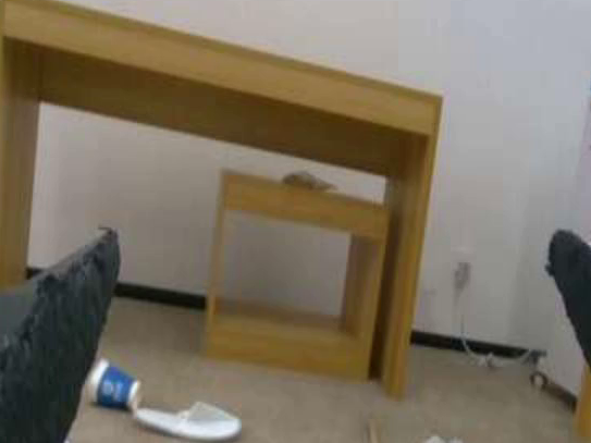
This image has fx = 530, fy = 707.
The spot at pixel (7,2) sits 147 cm from the camera.
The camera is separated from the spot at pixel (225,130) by 193 cm.
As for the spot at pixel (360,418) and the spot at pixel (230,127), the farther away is the spot at pixel (230,127).
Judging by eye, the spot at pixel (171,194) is 220 cm from the camera.
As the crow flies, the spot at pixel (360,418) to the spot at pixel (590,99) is 137 cm.
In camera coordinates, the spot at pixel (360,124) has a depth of 195 cm.
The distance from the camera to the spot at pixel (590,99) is 207 cm.
